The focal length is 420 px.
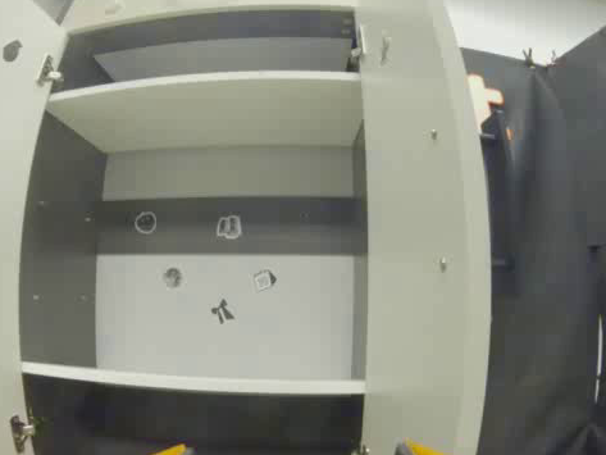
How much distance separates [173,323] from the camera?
722 millimetres

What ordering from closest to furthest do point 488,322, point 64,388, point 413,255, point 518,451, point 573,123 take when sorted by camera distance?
point 488,322 → point 413,255 → point 64,388 → point 518,451 → point 573,123

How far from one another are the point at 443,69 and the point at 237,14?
502 millimetres

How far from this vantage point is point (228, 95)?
0.59m

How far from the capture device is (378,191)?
443 mm

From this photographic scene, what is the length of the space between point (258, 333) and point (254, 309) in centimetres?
5.1

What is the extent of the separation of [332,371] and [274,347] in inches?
4.61

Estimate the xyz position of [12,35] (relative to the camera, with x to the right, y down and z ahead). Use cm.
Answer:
(-39.1, -33.3, 40.7)

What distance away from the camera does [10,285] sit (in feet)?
1.48

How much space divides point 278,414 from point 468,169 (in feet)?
2.07

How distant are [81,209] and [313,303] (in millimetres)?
472

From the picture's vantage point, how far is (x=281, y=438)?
0.66 m

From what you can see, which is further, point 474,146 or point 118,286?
point 118,286

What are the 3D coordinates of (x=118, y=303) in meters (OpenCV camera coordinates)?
(-0.357, 0.156, 0.727)

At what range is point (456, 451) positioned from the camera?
0.606 feet

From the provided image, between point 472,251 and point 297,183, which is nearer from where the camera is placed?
point 472,251

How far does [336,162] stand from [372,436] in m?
0.56

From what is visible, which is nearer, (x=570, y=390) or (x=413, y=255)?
(x=413, y=255)

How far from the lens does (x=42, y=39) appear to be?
0.49m

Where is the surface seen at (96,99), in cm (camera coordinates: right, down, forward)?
(-31.1, -23.9, 55.6)

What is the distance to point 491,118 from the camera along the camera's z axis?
1095 mm

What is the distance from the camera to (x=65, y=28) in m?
0.55

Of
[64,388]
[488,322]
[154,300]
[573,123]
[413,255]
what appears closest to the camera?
[488,322]
